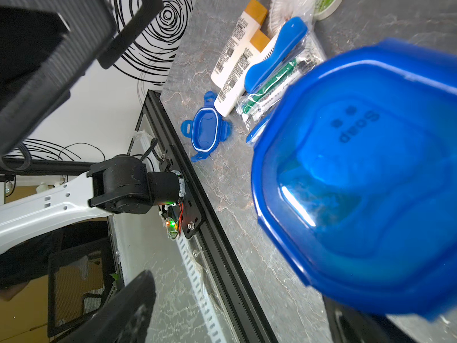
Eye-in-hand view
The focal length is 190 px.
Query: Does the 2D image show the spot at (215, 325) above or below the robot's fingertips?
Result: Below
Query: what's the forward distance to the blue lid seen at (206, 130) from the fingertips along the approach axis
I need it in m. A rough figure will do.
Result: 0.29 m
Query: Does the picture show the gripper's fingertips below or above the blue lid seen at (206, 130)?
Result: Below
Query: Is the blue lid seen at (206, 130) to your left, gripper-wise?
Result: Yes
